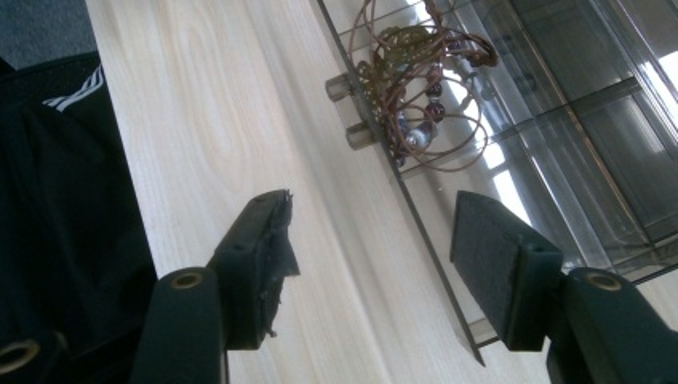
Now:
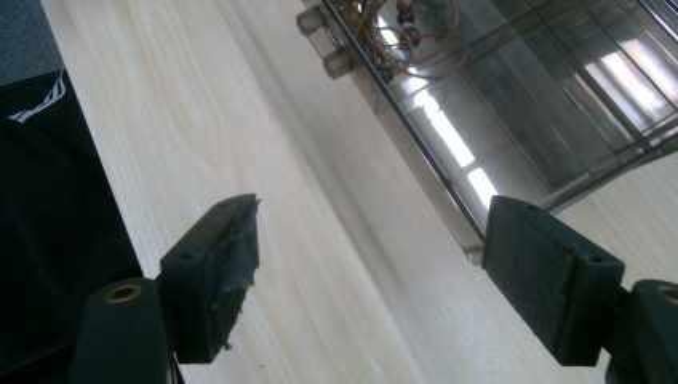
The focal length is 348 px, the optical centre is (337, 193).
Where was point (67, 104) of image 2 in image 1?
[103, 99]
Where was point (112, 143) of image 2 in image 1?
[142, 159]
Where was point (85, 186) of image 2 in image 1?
[114, 181]
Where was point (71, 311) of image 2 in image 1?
[94, 301]
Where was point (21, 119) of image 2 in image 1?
[60, 107]
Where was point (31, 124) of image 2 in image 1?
[68, 114]
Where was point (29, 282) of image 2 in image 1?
[60, 269]
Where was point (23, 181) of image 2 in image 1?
[60, 173]
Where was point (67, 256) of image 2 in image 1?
[94, 248]
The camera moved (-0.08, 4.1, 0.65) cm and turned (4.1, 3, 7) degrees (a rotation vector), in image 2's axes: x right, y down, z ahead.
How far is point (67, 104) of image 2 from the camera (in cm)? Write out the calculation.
Match in image 1: (103, 99)
Lens distortion: small
Corrected for the turn = (103, 99) rotated by (-4.1, -3, -7) degrees = (71, 153)
Disparity in y = 153 - 104 = 49 px
Pixels from centre = 153 - 193 = -40 px
Depth = (focal length * move down - pixels from centre * move ahead) / disparity = (348 * 4.1 - (-40) * 0.65) / 49 = (1426.8 - (-26)) / 49 = 1452.8 / 49 = 29.6 cm
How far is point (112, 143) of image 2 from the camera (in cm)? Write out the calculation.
Match in image 1: (142, 159)
Lens distortion: small
Corrected for the turn = (142, 159) rotated by (-4.1, -3, -7) degrees = (117, 209)
Disparity in y = 209 - 143 = 66 px
Pixels from centre = 209 - 193 = 16 px
Depth = (focal length * move down - pixels from centre * move ahead) / disparity = (348 * 4.1 - 16 * 0.65) / 66 = (1426.8 - 10.4) / 66 = 1416.4 / 66 = 21.5 cm
